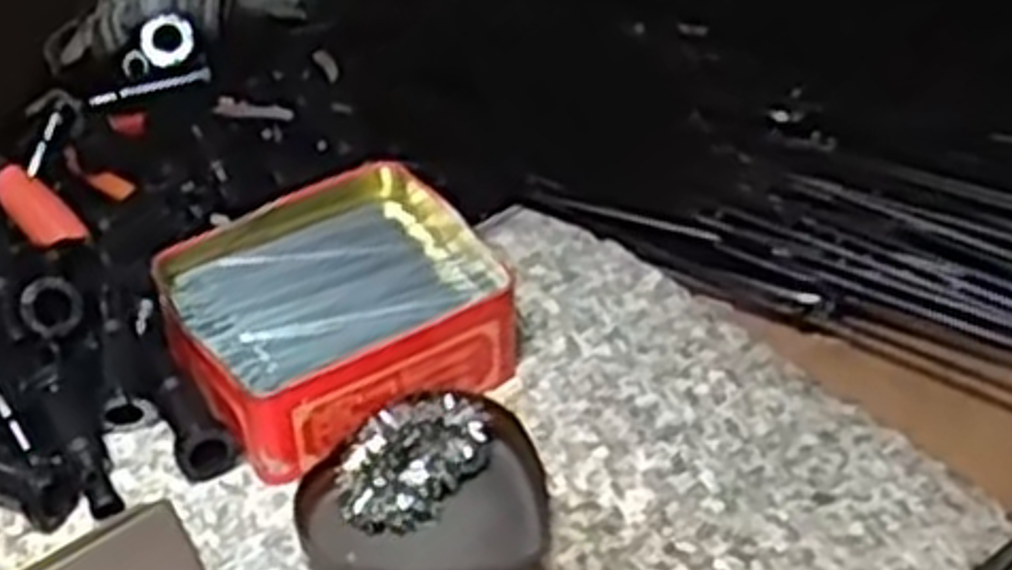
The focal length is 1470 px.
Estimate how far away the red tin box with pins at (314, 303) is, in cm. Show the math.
Endpoints: (192, 382), (491, 247)
Physical size: about 13.4 cm
Apparent size = sqrt((491 - 192)^2 + (382 - 247)^2) = 328 px
Distance from the camera = focal length * physical size / apparent size = 1470 * 13.4 / 328 = 60.1 cm
